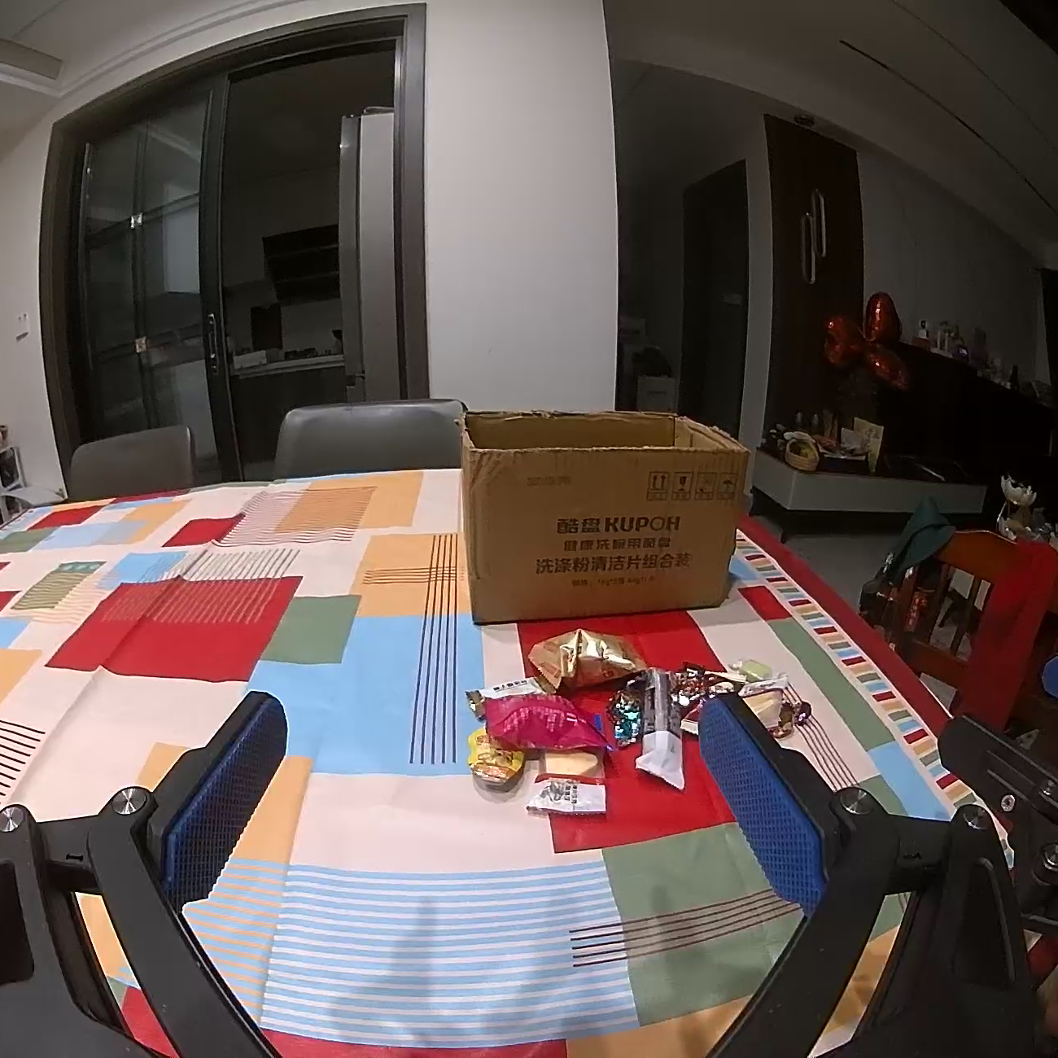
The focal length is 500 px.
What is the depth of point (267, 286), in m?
3.23
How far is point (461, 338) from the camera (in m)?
1.44
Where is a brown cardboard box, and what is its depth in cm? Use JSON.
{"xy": [604, 512], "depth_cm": 38.0}
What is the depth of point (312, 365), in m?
3.17
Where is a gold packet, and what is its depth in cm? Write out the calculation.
Position in the image: (577, 659)
Opposite edges: (540, 672), (628, 643)
Size in pixels = sqrt((628 - 540)**2 + (672 - 643)**2) = 93 px
Physical size ~ 6.5 cm
Depth = focal length * physical size / size in pixels = 500 * 6.5 / 93 = 34.9 cm
